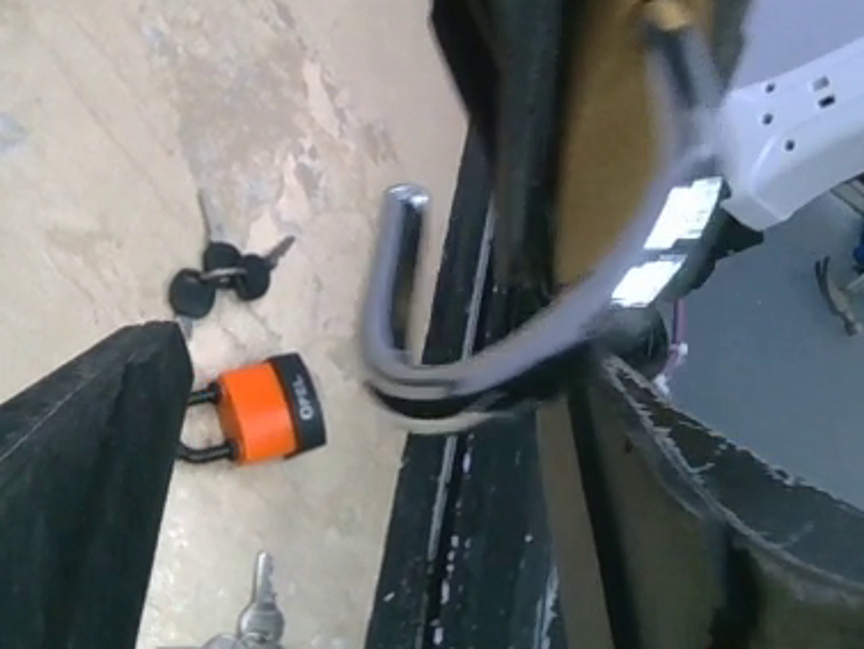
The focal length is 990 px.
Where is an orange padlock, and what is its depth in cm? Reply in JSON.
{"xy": [262, 397], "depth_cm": 44.6}
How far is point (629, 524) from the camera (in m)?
0.09
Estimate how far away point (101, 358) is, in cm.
12.6
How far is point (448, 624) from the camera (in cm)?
47.1
